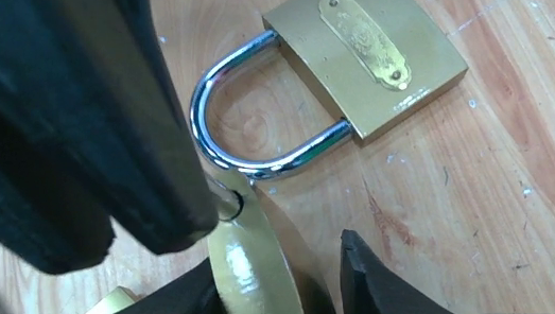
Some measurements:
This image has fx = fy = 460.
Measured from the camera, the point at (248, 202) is 10.0 cm away.
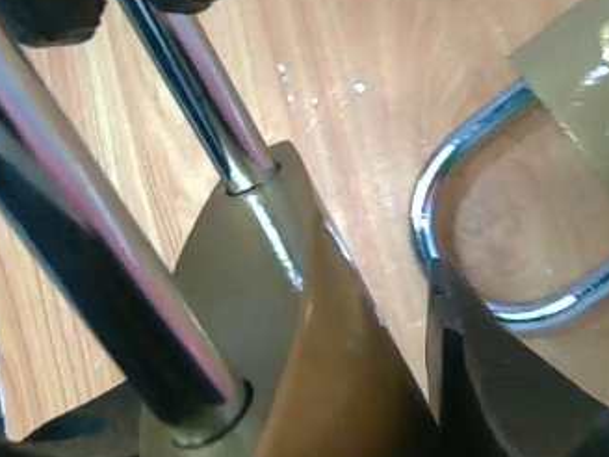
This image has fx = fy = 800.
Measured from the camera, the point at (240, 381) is 6.7 cm away.
